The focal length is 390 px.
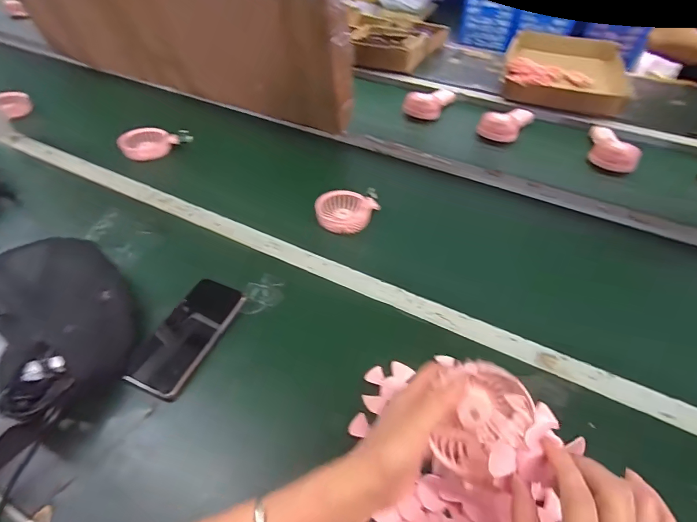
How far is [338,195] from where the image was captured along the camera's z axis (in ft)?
2.316

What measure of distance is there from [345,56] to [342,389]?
1.992 ft

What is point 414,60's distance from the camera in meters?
1.150

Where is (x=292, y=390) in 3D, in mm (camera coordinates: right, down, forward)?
(-88, 201, 614)

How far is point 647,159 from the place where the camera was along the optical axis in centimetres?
82.3

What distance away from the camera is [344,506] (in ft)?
0.948

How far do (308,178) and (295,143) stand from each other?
3.79 inches

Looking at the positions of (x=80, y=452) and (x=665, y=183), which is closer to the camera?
(x=80, y=452)

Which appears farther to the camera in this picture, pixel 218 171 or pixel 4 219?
pixel 218 171

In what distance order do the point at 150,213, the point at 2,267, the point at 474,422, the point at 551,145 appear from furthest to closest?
the point at 551,145
the point at 150,213
the point at 2,267
the point at 474,422

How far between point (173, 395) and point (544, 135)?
92.2 centimetres

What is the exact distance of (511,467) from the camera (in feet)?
0.964

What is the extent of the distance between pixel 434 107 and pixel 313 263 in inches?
23.05

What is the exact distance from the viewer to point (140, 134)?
2.636 ft

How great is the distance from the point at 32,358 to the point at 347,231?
451 millimetres

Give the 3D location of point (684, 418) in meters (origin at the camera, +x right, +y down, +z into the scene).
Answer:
(0.378, 0.178, 0.444)

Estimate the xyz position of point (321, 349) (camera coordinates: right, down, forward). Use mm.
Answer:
(-44, 141, 631)

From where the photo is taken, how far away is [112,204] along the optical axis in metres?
0.693

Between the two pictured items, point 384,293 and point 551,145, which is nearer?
point 384,293

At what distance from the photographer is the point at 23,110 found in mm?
941

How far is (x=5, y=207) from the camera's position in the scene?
671 mm

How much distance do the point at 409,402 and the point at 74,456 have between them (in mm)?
379

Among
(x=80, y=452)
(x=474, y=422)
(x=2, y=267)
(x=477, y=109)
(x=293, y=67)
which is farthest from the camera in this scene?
(x=477, y=109)
